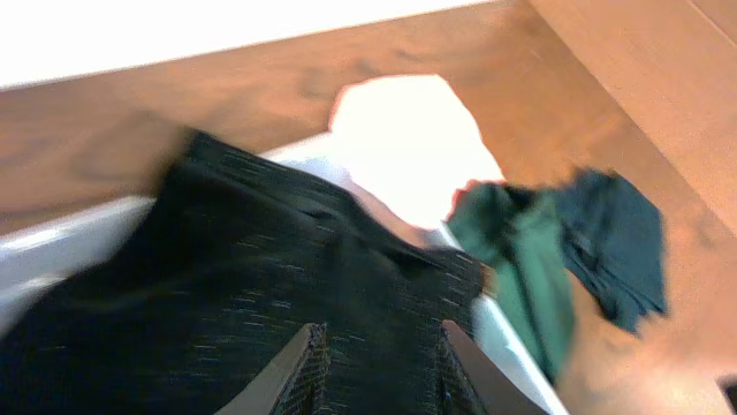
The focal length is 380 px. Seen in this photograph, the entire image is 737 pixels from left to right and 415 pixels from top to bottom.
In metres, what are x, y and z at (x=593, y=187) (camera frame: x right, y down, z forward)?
(0.314, -0.030, 0.525)

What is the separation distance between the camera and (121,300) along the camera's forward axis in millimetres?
253

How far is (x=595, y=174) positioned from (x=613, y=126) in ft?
0.564

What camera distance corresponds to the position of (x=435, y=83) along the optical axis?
534 mm

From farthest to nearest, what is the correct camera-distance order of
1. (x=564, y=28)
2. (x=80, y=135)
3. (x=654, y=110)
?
(x=564, y=28) > (x=654, y=110) > (x=80, y=135)

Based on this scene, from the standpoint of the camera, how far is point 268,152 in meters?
0.399

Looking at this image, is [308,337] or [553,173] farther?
[553,173]

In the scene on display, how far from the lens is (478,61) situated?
23.52 inches

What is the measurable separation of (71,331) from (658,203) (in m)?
0.754

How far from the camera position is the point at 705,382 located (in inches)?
18.54

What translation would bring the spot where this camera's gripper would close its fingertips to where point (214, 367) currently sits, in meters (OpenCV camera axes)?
(-0.102, 0.071, 0.149)

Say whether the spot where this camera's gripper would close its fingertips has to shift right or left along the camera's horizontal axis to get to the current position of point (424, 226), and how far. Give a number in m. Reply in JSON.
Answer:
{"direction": "right", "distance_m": 0.057}

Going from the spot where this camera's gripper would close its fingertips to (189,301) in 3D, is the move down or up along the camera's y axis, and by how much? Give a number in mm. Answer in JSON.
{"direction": "down", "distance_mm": 31}

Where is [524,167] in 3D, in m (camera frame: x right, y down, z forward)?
(0.215, -0.057, 0.525)

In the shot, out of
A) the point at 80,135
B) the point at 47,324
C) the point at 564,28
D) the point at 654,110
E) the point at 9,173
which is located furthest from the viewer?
the point at 564,28

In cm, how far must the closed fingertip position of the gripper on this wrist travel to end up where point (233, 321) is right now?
19.5

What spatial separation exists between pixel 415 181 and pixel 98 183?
11.79 inches

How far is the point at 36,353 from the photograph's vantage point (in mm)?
230

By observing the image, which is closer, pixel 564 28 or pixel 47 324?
pixel 47 324

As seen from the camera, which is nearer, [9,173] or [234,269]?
[234,269]

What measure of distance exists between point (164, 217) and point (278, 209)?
0.292 ft

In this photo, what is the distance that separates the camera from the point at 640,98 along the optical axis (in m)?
0.657

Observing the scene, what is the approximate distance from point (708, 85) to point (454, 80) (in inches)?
16.03

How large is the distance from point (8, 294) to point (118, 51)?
250mm

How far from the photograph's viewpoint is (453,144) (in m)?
0.459

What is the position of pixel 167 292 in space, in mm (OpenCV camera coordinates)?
(-143, 59, 260)

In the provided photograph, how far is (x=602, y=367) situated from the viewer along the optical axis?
427mm
